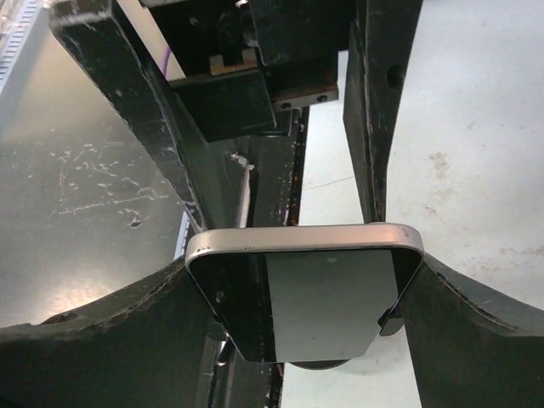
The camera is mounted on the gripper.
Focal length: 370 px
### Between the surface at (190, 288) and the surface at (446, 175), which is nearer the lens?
the surface at (190, 288)

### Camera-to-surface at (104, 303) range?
about 9 centimeters

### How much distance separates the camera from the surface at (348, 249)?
about 10 centimeters

